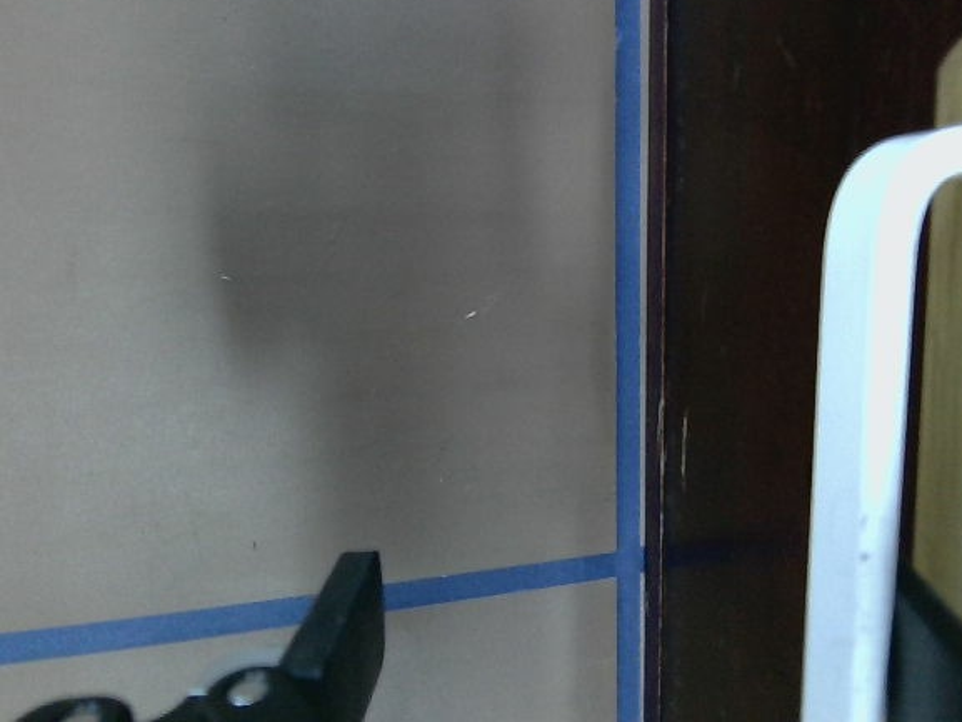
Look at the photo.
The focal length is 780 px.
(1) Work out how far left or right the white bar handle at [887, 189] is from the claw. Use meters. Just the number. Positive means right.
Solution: 0.045
